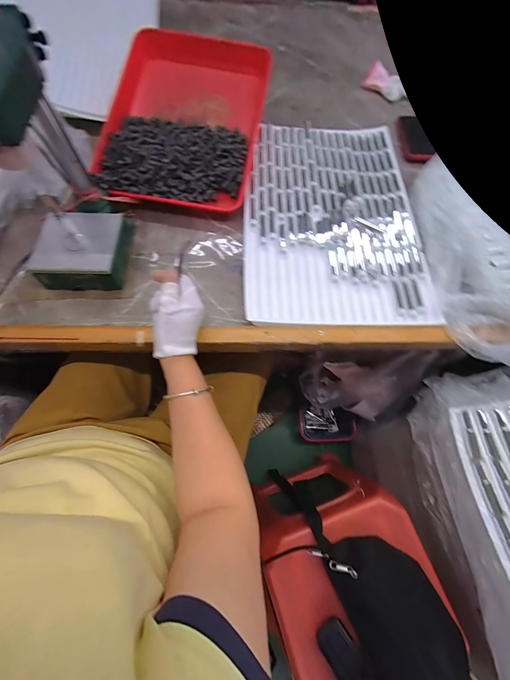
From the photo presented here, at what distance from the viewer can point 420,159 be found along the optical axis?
60.4 cm

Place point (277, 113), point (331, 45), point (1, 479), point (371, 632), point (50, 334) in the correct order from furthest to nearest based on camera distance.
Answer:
point (331, 45), point (277, 113), point (371, 632), point (50, 334), point (1, 479)

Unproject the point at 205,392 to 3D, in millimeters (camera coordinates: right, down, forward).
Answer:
(-64, 68, 351)

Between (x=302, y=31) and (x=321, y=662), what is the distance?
1540 mm

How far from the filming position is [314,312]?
1.442 ft

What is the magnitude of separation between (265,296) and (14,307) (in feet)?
1.318

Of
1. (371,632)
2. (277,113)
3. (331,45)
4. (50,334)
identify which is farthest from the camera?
(331,45)

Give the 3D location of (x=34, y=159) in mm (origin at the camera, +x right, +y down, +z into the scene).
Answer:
(-343, -281, 421)

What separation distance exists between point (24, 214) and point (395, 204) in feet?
2.292

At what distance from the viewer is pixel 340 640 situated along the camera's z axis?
43.8 cm

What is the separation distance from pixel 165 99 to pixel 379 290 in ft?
2.038

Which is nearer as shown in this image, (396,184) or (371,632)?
(371,632)

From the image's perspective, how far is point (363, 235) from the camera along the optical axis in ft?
1.623

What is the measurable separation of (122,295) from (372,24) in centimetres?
115.8

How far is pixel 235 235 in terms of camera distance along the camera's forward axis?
0.516 metres

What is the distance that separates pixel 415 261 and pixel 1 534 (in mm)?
613

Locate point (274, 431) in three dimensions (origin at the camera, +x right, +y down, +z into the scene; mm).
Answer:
(76, 360, 1065)

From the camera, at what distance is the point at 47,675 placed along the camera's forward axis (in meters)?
0.115

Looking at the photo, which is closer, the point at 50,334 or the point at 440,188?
the point at 50,334

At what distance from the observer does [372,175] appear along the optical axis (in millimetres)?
555

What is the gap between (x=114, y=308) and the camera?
44.5 centimetres

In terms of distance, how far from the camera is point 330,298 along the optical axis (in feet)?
1.481

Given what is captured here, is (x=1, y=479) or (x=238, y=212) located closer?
(x=1, y=479)
